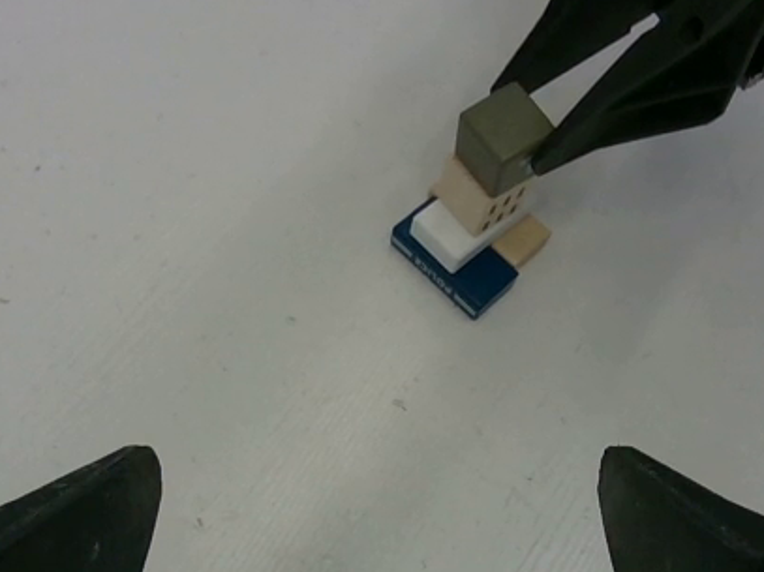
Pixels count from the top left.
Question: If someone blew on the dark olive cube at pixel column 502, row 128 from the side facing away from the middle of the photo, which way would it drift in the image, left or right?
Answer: left

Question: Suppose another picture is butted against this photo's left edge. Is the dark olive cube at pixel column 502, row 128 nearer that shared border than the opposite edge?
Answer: no

